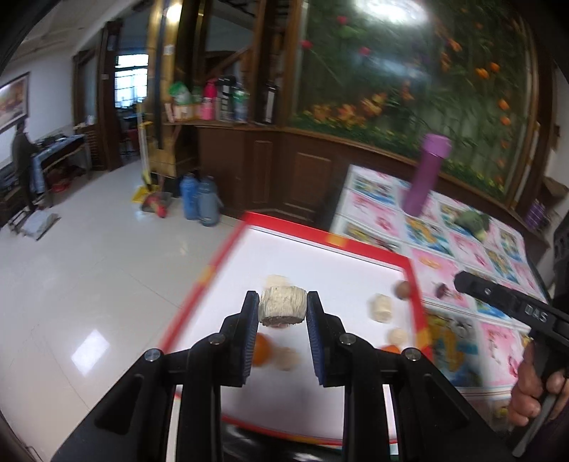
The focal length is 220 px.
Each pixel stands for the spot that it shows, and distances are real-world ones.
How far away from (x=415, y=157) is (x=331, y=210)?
1.173m

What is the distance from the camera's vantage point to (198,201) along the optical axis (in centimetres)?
154.4

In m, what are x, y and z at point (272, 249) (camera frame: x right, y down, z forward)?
(-0.014, 0.012, 0.308)

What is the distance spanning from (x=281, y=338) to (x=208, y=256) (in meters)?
1.287

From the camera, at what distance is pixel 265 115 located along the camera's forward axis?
1.435 meters

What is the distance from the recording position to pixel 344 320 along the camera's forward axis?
232mm

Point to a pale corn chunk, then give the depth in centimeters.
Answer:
(282, 305), 11.0 centimeters

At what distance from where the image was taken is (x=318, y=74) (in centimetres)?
113.1

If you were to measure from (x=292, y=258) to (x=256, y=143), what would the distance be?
4.232 ft

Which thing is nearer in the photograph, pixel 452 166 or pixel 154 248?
pixel 452 166

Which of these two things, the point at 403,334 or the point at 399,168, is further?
the point at 399,168

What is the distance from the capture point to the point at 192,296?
0.201 metres

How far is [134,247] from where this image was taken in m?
1.362

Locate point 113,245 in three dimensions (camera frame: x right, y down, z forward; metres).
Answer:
(-1.314, 0.041, 1.336)

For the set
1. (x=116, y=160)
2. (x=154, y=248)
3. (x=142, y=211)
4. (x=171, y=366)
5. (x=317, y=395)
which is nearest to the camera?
(x=171, y=366)

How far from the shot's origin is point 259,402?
0.151 m

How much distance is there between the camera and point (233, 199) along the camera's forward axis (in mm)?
1647

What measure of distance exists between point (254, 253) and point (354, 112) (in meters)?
1.305
